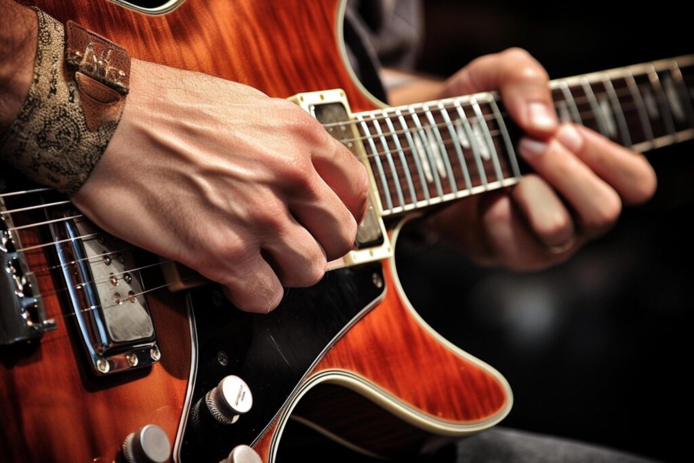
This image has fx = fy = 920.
[INFO] lens-to-chrome pickup cover at pixel <105, 297> distance: 41.6 cm
[INFO] physical length of the chrome pickup cover at pixel <105, 297>: 7.5 cm
[INFO] width across the chrome pickup cover at pixel <105, 297>: 3.3 cm
